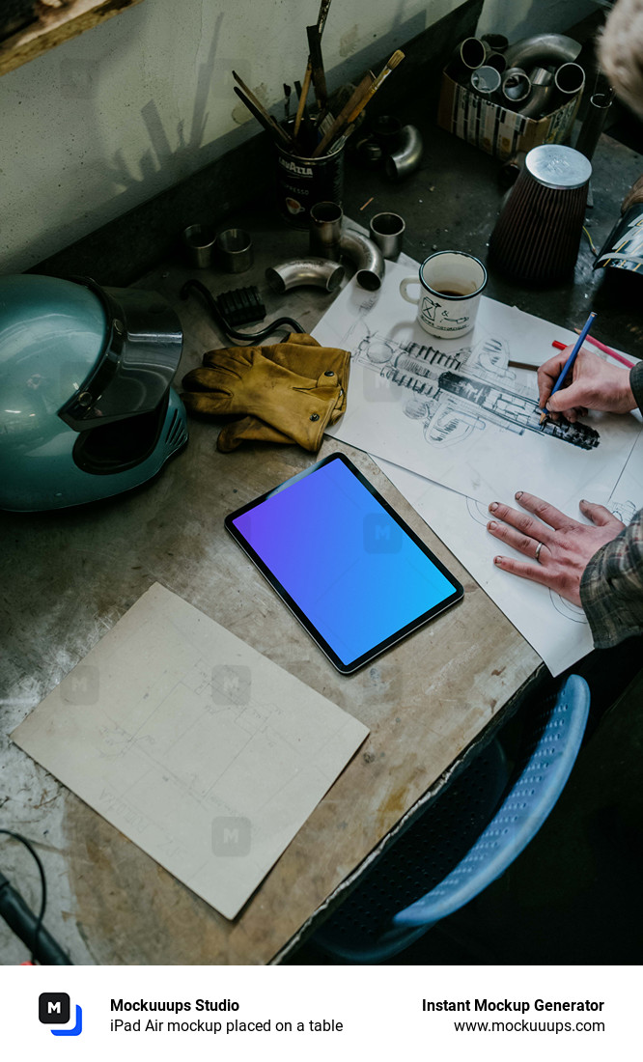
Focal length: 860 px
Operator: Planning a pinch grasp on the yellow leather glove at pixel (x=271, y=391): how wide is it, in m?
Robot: 0.13 m
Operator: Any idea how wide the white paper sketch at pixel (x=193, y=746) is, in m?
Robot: 0.26 m
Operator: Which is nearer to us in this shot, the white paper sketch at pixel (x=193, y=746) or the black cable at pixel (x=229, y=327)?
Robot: The white paper sketch
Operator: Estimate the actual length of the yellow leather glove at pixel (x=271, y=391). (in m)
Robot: 0.23 m
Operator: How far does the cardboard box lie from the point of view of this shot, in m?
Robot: 1.39 m
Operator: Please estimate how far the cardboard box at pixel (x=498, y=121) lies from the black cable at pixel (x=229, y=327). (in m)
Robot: 0.57 m
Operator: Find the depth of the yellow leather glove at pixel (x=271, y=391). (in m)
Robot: 1.19 m
